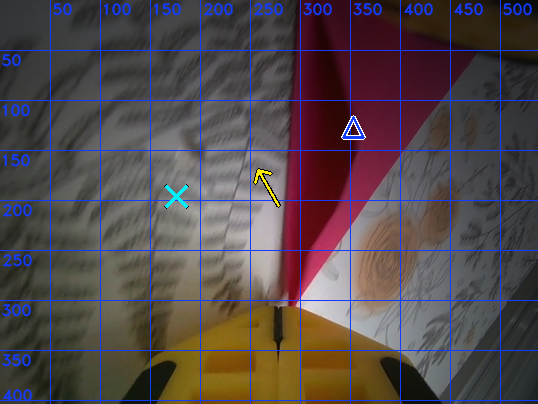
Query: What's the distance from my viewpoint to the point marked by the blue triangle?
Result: 100 mm
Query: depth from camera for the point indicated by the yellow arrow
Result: 84 mm
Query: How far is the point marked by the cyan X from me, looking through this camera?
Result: 73 mm
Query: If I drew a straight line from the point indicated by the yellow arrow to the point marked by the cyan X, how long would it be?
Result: 22 mm
